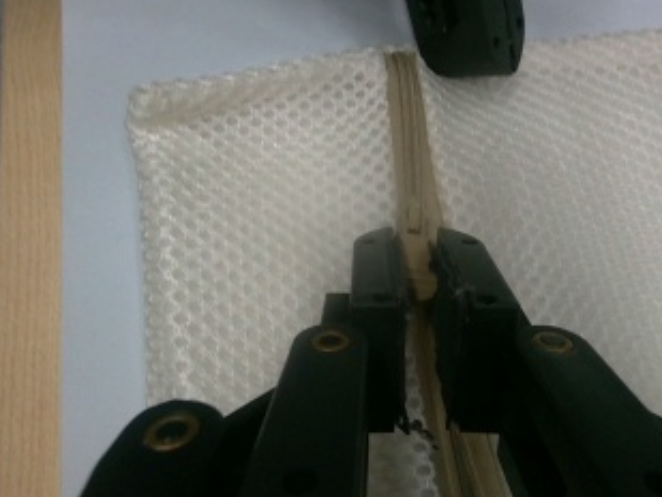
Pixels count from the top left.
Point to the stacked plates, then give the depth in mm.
Can't see any stacked plates
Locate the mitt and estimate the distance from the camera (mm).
No mitt in view
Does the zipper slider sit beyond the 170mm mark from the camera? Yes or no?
No
